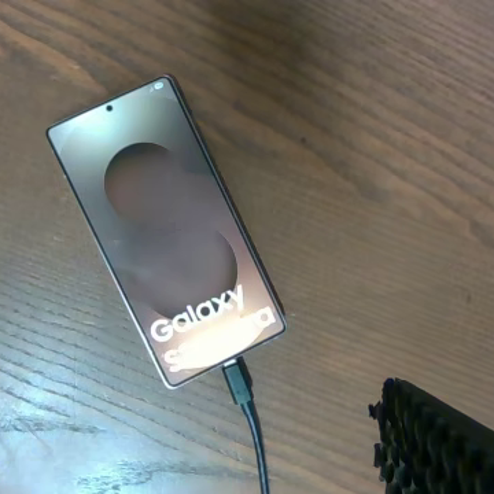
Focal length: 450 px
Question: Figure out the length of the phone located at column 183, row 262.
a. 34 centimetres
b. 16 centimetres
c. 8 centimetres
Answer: b

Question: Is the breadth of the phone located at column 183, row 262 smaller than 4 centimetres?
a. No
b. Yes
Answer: a

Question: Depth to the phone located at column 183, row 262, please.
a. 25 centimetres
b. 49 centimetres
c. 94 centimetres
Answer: a

